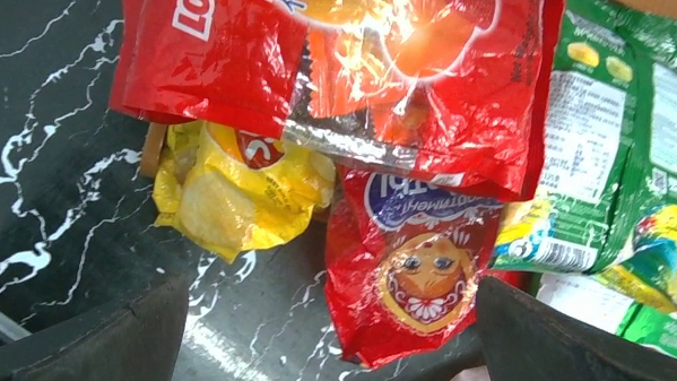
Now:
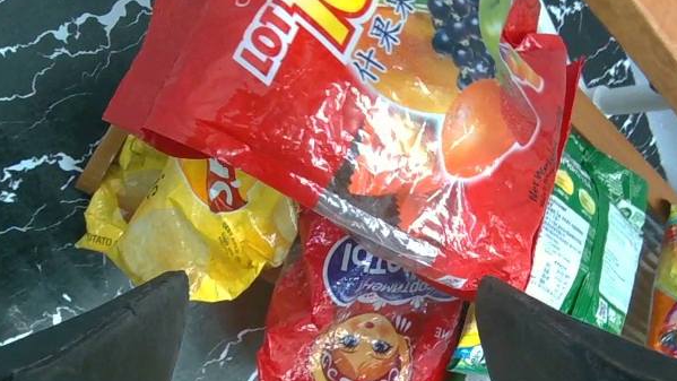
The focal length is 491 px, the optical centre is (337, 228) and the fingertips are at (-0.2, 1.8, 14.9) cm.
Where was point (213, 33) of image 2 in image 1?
[155, 8]
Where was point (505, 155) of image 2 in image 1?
[469, 43]
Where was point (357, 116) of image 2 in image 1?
[295, 46]
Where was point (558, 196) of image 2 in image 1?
[579, 71]
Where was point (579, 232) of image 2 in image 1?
[613, 104]
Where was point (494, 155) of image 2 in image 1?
[455, 46]
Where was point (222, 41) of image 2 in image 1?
[162, 13]
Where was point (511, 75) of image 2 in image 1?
out of view
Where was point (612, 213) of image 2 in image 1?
[658, 74]
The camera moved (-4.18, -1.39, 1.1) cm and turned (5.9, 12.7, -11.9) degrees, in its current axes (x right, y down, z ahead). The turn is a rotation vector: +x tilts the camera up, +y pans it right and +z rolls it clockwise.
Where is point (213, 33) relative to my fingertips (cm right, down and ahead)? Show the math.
Same point in image 1: (155, 8)
Lens distortion: small
Corrected for the turn = (155, 8) rotated by (-5.9, -12.7, 11.9) degrees = (81, 2)
Shift in x = 81 - 213 = -132 px
Pixels from centre = 81 - 337 = -256 px
Depth = (focal length · move right - pixels from centre · move ahead) / shift = (491 · (-4.18) - (-256) · 1.1) / (-132) = (-2052.38 - (-281.6)) / (-132) = -1770.78 / (-132) = 13.4 cm
Right of the camera = (x - centre x) · depth / focal length = (213 - 337) · 13.4 / 491 = -3.4 cm
Down from the camera = (y - centre y) · depth / focal length = (33 - 228) · 13.4 / 491 = -5.3 cm
From the fingertips = (right, down, depth) - fingertips = (-3.4, -5.3, 13.4) - (-0.2, 1.8, 14.9) = (-3.2, -7.1, -1.5) cm
Between the fingers? no
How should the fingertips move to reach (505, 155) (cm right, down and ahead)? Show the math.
Same point in image 1: (469, 43)
Lens distortion: small
Corrected for the turn = (469, 43) rotated by (-5.9, -12.7, 11.9) degrees = (383, 123)
Shift in x = 383 - 505 = -122 px
Pixels from centre = 383 - 337 = 46 px
Depth = (focal length · move right - pixels from centre · move ahead) / shift = (491 · (-4.18) - 46 · 1.1) / (-122) = (-2052.38 - 50.6) / (-122) = -2102.98 / (-122) = 17.2 cm
Right of the camera = (x - centre x) · depth / focal length = (505 - 337) · 17.2 / 491 = 5.9 cm
Down from the camera = (y - centre y) · depth / focal length = (155 - 228) · 17.2 / 491 = -2.6 cm
From the fingertips = (right, down, depth) - fingertips = (5.9, -2.6, 17.2) - (-0.2, 1.8, 14.9) = (6.1, -4.4, 2.3) cm
Between the fingers? no
